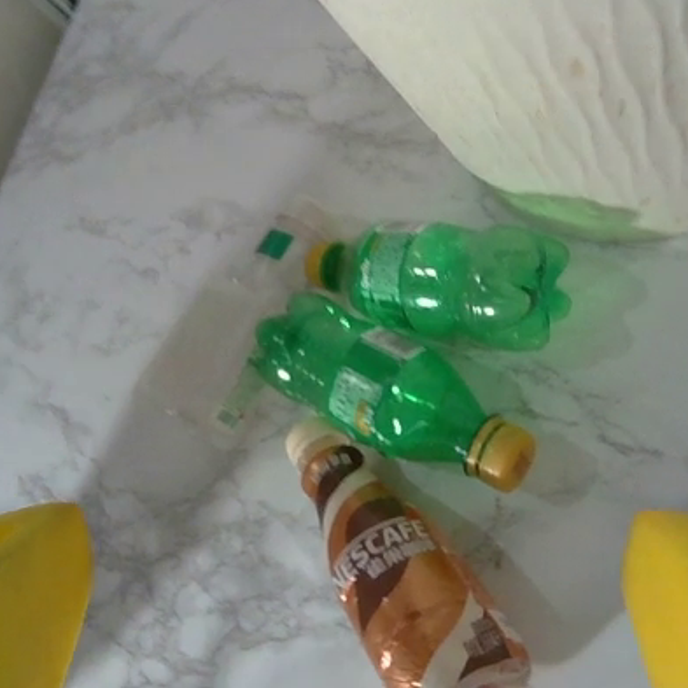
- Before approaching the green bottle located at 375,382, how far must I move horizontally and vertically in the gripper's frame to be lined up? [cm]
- 0.8 centimeters right, then 11.2 centimeters down
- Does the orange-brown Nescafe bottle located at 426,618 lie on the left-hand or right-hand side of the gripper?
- right
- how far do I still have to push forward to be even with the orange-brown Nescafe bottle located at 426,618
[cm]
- 12.4 centimeters
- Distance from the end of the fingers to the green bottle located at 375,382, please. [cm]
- 24.0 centimeters
